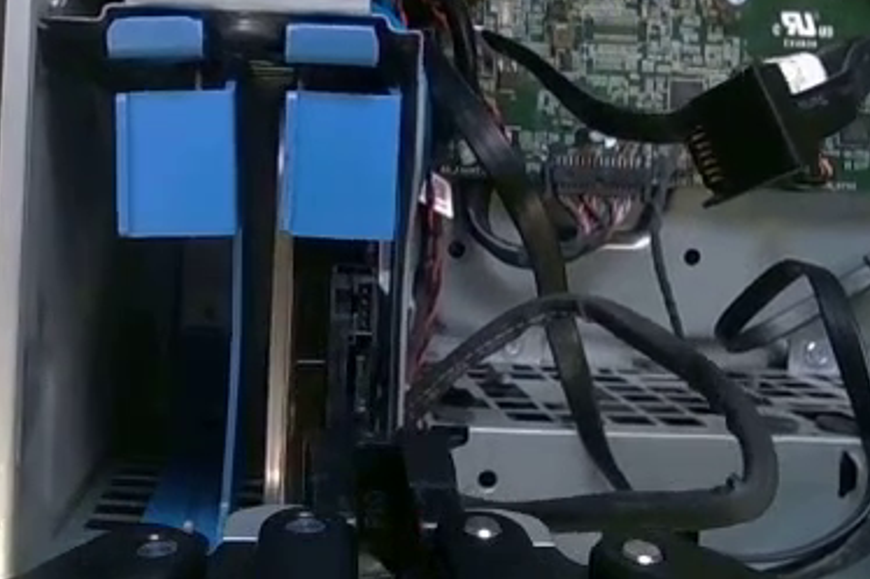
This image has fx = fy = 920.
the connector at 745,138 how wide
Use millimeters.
14 millimeters
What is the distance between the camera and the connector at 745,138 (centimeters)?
11.7 centimeters
